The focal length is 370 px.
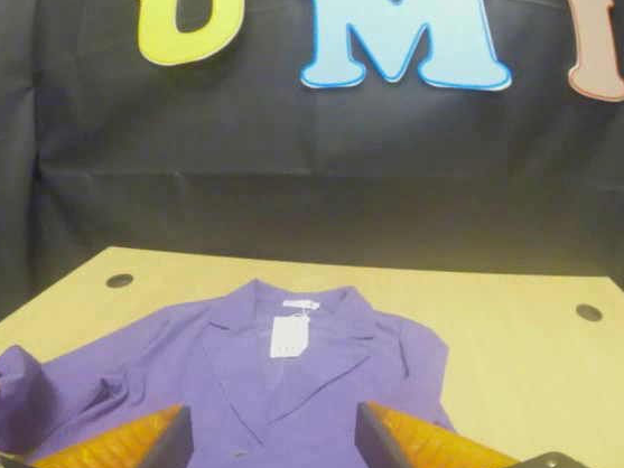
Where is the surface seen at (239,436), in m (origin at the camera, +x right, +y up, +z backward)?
(-0.061, -0.204, -0.270)

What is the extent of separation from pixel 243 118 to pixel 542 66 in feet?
1.829

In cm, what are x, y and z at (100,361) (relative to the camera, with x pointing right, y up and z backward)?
(-24.9, -17.1, -35.1)

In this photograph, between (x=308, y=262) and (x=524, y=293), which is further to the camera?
(x=308, y=262)

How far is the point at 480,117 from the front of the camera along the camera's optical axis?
524 millimetres

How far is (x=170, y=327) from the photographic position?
41.9 cm

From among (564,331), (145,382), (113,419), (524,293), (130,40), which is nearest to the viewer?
(113,419)

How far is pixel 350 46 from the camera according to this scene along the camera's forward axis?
54.7cm

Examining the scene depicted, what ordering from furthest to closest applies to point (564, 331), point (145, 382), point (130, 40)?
point (130, 40)
point (564, 331)
point (145, 382)

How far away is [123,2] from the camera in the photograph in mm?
609

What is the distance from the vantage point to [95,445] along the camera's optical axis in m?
0.089

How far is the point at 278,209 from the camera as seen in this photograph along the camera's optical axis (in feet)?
2.195

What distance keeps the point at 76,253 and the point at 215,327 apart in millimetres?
619

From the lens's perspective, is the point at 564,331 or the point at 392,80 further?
the point at 392,80

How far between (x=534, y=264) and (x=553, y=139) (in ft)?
0.854

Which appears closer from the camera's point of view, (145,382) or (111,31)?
(145,382)

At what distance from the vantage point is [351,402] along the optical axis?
32.3cm

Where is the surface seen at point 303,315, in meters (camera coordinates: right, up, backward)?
(-0.011, -0.124, -0.476)

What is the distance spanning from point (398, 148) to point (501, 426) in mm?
486

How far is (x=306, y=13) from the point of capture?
0.544 meters

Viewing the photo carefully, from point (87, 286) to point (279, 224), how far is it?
0.377 m

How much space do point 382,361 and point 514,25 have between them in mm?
638

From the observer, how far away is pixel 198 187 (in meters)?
0.695
